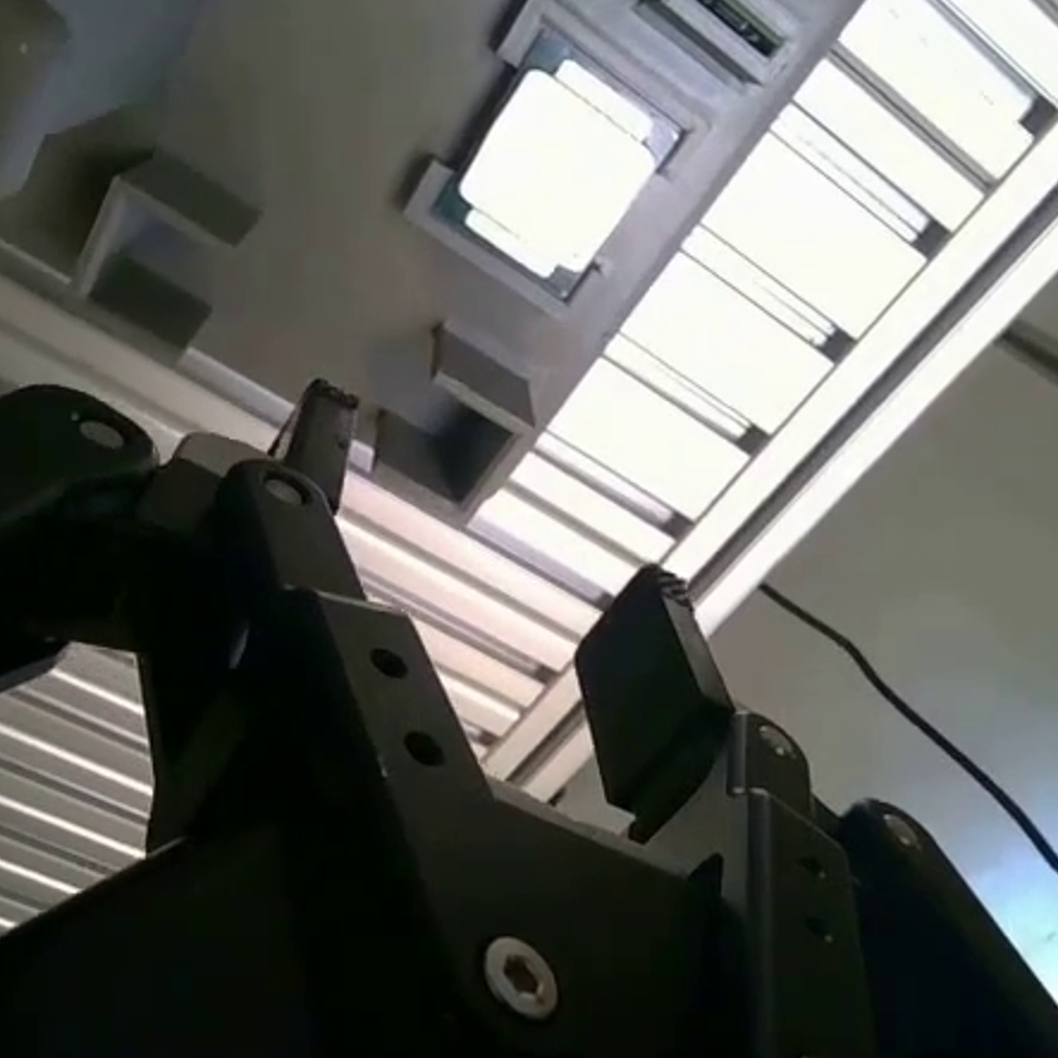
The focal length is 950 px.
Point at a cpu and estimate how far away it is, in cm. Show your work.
Location: (555, 165)
Endpoints: (493, 249), (612, 79)
Size in the image = sqrt((612 - 493)^2 + (249 - 79)^2) = 208 px
Real size: about 5.2 cm
Depth = focal length * real size / size in the image = 950 * 5.2 / 208 = 23.8 cm
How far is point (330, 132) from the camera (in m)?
0.258
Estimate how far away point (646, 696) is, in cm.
13.4
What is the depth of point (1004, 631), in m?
1.387
